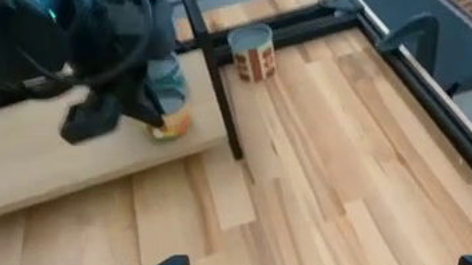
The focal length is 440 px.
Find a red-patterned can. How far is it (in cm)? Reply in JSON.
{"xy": [253, 51], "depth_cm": 61.6}
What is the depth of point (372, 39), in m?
0.675
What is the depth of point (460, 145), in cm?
51.6
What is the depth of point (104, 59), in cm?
39.6
